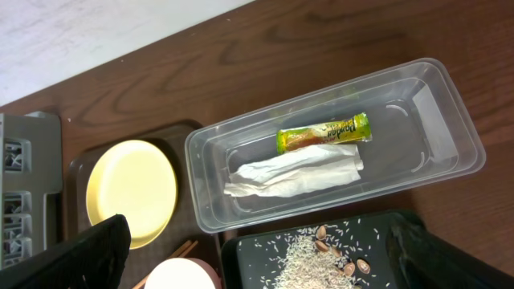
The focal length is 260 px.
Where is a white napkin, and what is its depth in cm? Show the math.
Position in the image: (320, 167)
Opposite edges: (225, 188), (359, 157)
Apparent size = sqrt((359 - 225)^2 + (188 - 157)^2) = 138 px
Physical size ≈ 19.5 cm
Depth = focal length * physical size / apparent size = 260 * 19.5 / 138 = 36.7 cm
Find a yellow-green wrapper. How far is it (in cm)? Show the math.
Position in the image: (350, 129)
Opposite edges: (277, 145), (368, 126)
Apparent size = sqrt((368 - 277)^2 + (145 - 126)^2) = 93 px
Physical size ≈ 12.9 cm
Depth = focal length * physical size / apparent size = 260 * 12.9 / 93 = 36.1 cm
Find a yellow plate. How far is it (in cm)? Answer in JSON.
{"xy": [132, 181], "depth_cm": 47.3}
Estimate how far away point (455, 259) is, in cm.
6.4
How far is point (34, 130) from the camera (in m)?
0.498
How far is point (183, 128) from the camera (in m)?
0.463
